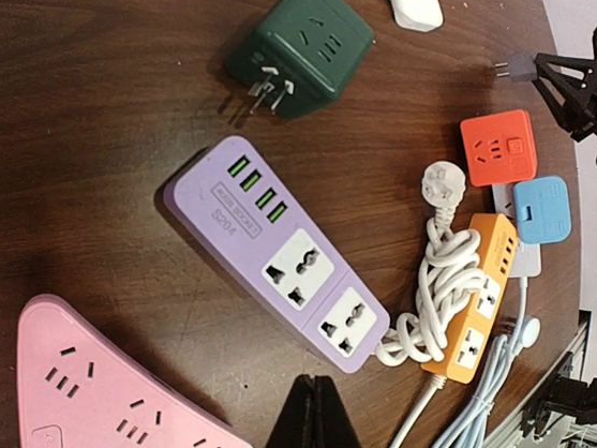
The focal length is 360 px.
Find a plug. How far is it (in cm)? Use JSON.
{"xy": [297, 61], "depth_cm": 16.6}
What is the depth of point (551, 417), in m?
0.47
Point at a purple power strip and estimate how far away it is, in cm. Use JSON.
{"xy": [230, 200], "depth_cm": 17.3}
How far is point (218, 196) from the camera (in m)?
0.17
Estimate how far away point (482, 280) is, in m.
0.26
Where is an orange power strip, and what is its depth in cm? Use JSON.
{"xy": [468, 331], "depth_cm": 27.5}
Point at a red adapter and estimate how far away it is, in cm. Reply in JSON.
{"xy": [497, 139], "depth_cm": 27.2}
